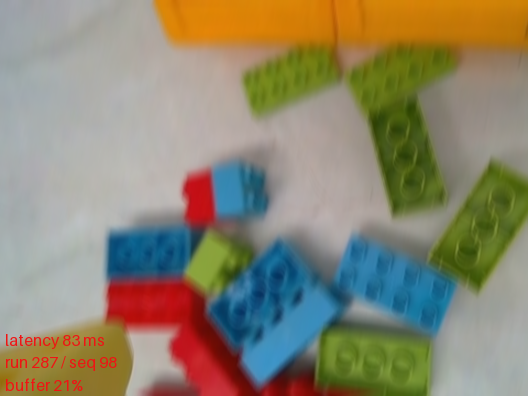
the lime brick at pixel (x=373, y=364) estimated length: 63 mm
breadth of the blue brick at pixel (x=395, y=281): 32 mm
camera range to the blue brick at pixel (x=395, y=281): 237 mm
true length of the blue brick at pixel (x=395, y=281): 63 mm
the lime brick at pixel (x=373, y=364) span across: 31 mm
